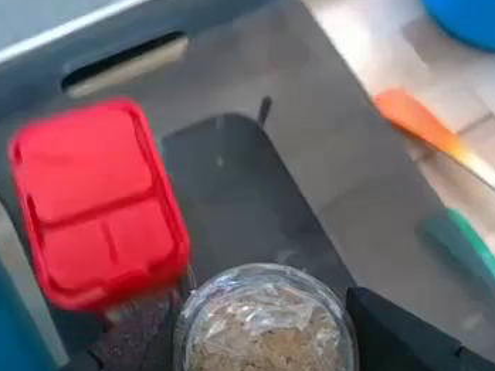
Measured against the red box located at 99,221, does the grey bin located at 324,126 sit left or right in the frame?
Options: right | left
right
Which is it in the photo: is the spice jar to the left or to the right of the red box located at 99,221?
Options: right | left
right
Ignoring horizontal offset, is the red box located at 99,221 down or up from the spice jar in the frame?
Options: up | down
up
